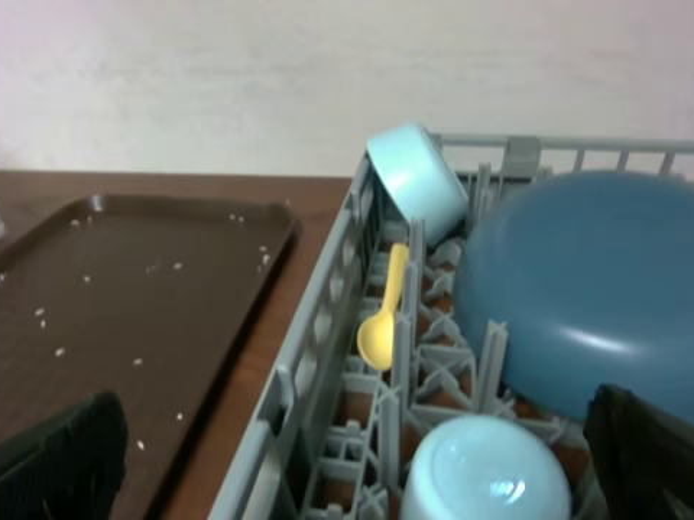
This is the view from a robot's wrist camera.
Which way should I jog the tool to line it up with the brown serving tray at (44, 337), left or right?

Left

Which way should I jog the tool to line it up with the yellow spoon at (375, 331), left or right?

Right

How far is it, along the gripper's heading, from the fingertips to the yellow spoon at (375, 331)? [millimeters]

~220 mm

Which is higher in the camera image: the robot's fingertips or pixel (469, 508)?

The robot's fingertips

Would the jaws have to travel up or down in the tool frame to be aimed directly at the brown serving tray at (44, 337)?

Down

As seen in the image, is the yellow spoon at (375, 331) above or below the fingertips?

Above

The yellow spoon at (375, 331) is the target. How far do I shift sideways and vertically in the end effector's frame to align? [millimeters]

Right: 19 mm and down: 121 mm

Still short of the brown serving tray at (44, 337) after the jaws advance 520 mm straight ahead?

No

